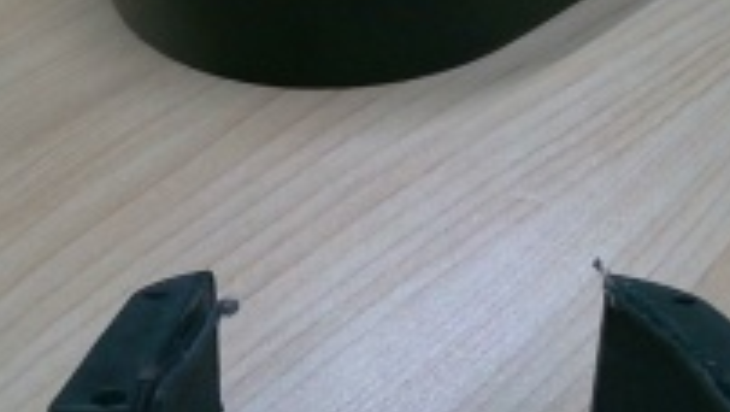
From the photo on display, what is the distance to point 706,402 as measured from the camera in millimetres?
75

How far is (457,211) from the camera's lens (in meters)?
0.182

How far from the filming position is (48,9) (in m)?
0.245

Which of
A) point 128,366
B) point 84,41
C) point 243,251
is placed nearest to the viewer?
point 128,366

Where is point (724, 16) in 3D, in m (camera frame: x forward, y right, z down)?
(0.231, 0.101, -0.053)

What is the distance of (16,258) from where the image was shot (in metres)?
0.175

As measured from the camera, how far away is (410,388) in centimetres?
15.0

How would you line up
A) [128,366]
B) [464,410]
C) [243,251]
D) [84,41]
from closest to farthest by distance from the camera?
1. [128,366]
2. [464,410]
3. [243,251]
4. [84,41]

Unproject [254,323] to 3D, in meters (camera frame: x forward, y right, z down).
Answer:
(0.161, -0.023, 0.025)

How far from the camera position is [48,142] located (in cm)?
20.2

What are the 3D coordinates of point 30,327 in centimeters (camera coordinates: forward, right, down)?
(16.1, -7.1, 2.6)

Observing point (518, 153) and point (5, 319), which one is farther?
point (518, 153)

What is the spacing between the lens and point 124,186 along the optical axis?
0.623ft

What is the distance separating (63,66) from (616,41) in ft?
0.507

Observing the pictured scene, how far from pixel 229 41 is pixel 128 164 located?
0.138 feet

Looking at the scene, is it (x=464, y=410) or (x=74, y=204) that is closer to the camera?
(x=464, y=410)

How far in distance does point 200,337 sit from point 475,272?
0.093 meters

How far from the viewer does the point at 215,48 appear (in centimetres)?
21.2

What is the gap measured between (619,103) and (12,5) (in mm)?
183

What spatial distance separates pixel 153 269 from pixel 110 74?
2.94 inches

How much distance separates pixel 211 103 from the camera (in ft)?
0.691

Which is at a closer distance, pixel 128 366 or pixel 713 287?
pixel 128 366

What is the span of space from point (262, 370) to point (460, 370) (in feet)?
0.129
